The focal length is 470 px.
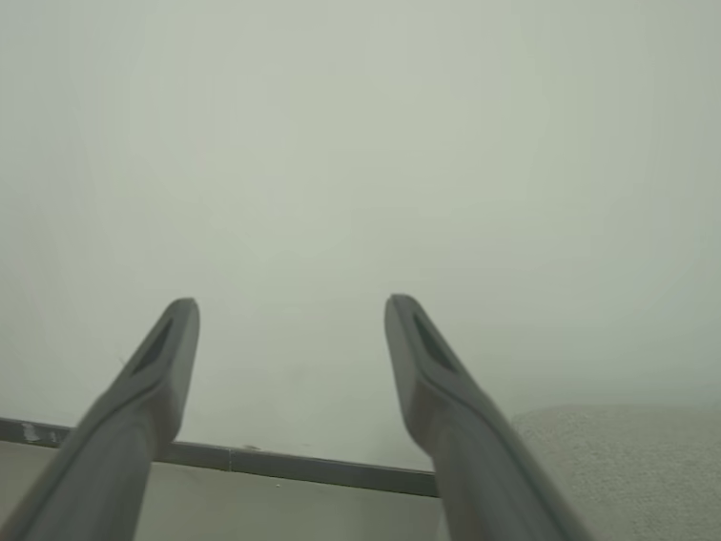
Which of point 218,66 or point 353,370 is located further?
point 353,370

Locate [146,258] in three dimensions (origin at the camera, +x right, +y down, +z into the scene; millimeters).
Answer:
(-307, -21, 647)

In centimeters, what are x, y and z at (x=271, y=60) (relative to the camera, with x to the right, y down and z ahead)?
(-10.5, -24.2, 57.0)

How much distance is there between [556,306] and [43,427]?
0.86m

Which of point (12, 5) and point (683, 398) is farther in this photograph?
point (683, 398)

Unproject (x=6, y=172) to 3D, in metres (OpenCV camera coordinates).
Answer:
(-0.500, -0.146, 0.610)

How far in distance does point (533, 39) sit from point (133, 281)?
575 millimetres

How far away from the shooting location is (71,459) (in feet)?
0.20

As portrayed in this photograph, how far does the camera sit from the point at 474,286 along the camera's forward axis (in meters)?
0.66

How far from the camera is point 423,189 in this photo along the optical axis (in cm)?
61.5

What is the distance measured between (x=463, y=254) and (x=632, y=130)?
0.697 ft

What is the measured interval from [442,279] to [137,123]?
444 mm

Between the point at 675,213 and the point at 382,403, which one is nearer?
the point at 675,213

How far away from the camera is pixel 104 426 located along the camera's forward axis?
0.07 m

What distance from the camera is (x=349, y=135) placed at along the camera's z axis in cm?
59.5

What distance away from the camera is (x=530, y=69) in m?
0.57

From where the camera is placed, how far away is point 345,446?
75.1 cm

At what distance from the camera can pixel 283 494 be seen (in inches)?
29.09

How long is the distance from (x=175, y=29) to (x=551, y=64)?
0.42 metres

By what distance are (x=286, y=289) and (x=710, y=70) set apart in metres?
0.51

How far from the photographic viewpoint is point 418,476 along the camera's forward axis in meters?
0.77
